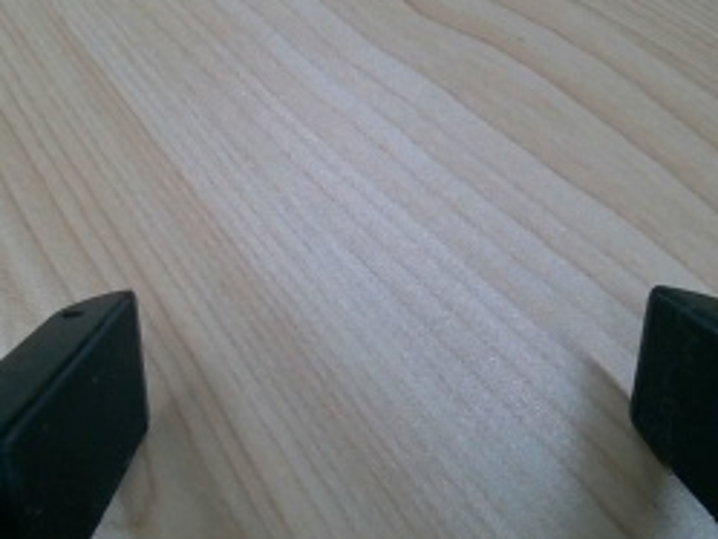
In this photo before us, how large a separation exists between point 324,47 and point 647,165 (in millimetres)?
74

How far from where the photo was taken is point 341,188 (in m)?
0.124

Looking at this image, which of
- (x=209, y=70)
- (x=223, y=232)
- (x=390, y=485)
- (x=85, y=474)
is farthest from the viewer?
(x=209, y=70)

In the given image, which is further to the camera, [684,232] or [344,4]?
[344,4]

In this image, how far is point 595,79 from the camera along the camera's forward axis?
141 millimetres

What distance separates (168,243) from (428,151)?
0.055 metres

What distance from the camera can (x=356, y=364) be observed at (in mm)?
106

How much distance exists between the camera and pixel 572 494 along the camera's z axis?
0.317ft

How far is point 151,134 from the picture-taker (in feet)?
0.426

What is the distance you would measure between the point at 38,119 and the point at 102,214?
0.099 feet

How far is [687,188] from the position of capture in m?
0.127

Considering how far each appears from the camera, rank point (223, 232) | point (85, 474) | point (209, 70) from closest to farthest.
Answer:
point (85, 474)
point (223, 232)
point (209, 70)

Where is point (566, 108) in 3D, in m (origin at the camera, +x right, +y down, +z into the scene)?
(0.044, -0.035, 0.137)

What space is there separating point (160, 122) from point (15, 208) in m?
0.034

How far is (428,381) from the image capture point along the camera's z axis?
10.5 cm

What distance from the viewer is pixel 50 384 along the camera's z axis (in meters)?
0.064

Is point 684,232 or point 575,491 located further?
point 684,232

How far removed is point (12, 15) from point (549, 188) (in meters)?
0.129

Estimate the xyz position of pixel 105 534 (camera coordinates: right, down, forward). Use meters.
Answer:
(-0.038, 0.040, 0.091)

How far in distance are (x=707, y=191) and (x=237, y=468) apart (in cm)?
10.4

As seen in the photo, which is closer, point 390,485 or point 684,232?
point 390,485

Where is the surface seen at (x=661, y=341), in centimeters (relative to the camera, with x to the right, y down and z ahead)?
(3.9, 0.9, 8.3)

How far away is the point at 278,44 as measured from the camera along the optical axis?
0.144 meters
